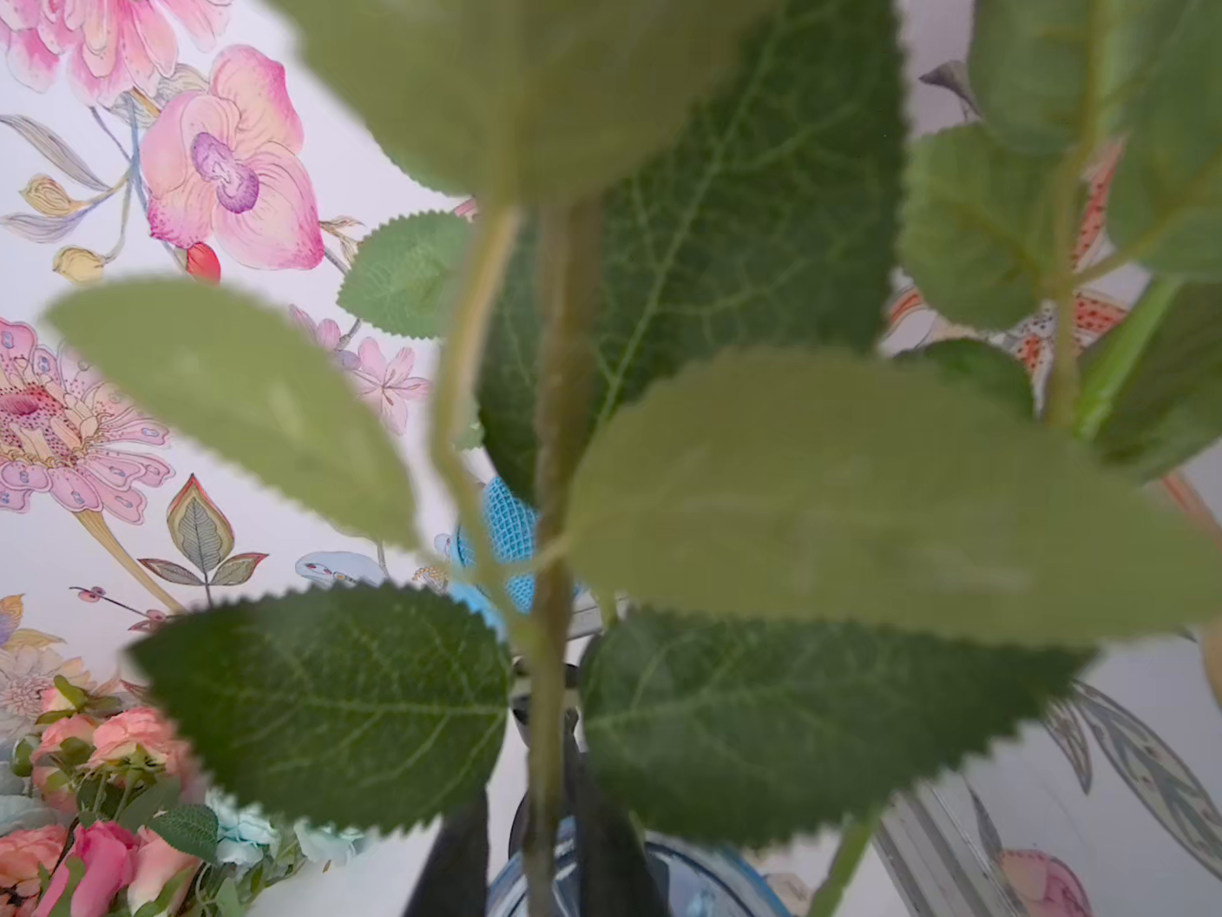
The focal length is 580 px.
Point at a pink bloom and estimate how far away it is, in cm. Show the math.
Position in the image: (229, 184)
Edge pixels: (146, 180), (297, 152)
Size in pixels = sqrt((297 - 146)^2 + (180 - 152)^2) = 154 px
Physical size: about 7.7 cm
Depth = focal length * physical size / size in pixels = 580 * 7.7 / 154 = 29.0 cm
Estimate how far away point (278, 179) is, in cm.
30.2
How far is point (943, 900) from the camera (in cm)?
35.0
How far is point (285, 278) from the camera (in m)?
0.331
